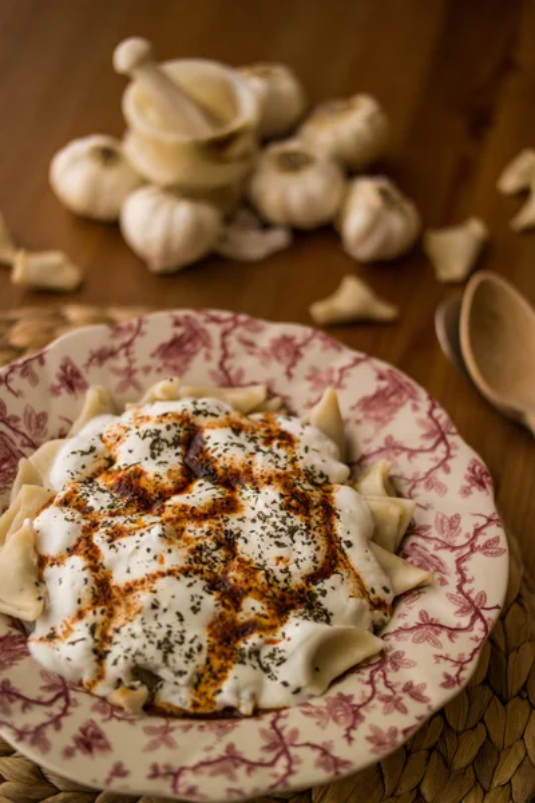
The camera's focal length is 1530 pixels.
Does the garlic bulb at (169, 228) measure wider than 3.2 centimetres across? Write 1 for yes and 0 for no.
1

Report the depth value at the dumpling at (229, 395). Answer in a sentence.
I'd say 66.4 centimetres.

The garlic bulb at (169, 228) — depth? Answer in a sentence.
I'd say 82.9 centimetres.

